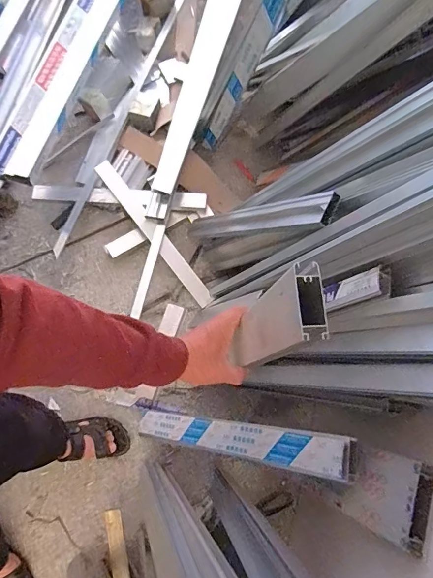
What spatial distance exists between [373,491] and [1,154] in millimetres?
1231

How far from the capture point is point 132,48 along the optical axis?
145.5 cm

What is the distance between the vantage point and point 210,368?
49.4 cm

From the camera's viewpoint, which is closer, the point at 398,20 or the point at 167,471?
the point at 398,20

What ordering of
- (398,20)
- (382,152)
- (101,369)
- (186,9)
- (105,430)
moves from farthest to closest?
(186,9) > (105,430) > (398,20) > (382,152) > (101,369)

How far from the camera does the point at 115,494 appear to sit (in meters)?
1.101

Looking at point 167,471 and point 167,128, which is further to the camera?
point 167,128

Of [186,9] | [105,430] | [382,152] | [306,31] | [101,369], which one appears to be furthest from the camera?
[186,9]

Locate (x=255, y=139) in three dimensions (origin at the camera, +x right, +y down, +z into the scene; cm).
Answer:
(13.4, -51.4, 135.6)

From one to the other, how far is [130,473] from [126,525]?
0.128 metres

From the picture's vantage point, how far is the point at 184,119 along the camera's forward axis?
1397 millimetres

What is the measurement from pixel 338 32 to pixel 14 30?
1160 millimetres

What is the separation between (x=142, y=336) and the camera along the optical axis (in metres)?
0.460

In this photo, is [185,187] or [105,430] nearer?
[105,430]

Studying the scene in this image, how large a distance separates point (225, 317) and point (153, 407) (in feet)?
2.386

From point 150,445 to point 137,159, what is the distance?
91.7 cm

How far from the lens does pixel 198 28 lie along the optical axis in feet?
4.975

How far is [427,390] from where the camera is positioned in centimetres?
51.0

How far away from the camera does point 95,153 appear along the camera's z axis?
1.365 metres

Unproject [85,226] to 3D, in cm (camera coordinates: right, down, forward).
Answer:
(-43.0, -20.5, 130.0)

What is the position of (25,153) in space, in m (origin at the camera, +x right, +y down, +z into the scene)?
(-0.575, -0.408, 1.188)

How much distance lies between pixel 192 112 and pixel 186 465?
117.5 centimetres

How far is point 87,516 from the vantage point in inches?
42.73
